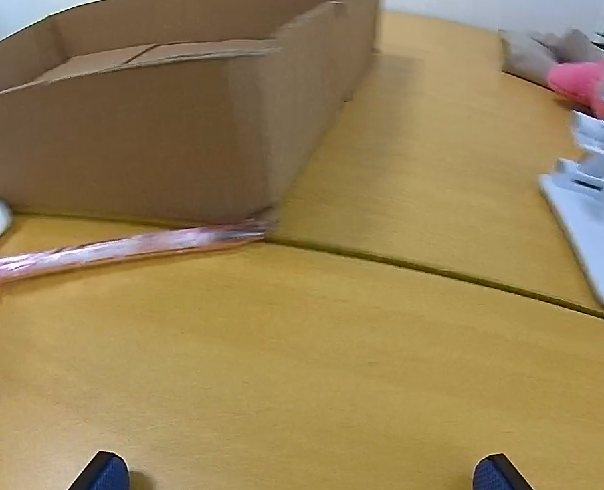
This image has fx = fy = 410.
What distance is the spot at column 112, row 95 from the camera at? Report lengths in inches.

Close to 5.7 inches.

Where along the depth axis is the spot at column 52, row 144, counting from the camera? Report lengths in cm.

About 16.9 centimetres.

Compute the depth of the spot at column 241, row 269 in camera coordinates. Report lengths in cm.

Its depth is about 17.3 centimetres.

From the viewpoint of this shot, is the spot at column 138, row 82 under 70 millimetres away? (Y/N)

N

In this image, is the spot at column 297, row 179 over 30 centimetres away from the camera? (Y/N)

N

